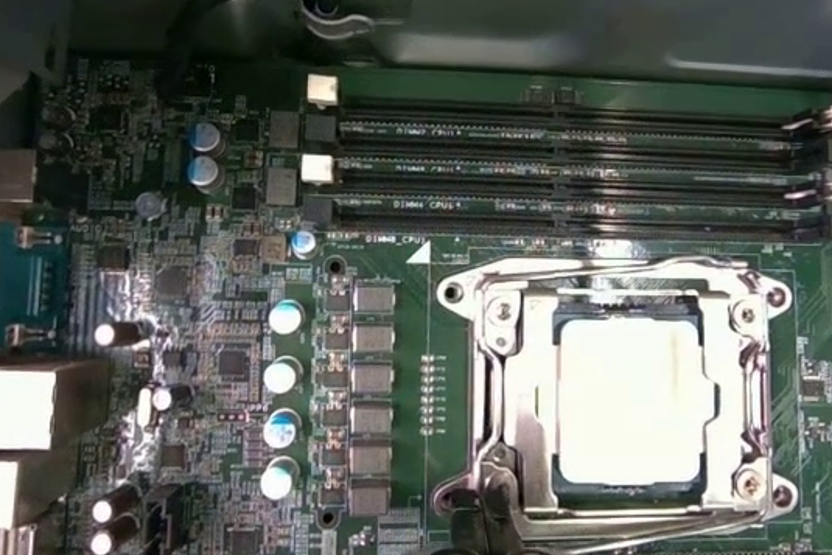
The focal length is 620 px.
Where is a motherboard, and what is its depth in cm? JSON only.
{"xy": [370, 293], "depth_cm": 16.2}
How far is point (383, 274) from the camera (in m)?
0.168
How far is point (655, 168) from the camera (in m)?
0.176
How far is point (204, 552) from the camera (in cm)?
15.8
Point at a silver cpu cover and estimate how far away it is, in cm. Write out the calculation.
Pixel: (619, 425)
Endpoints: (474, 405), (769, 403)
Size in pixels = sqrt((769 - 474)**2 + (405 - 403)**2) = 295 px
Physical size ~ 8.2 cm
Depth = focal length * physical size / size in pixels = 620 * 8.2 / 295 = 17.2 cm
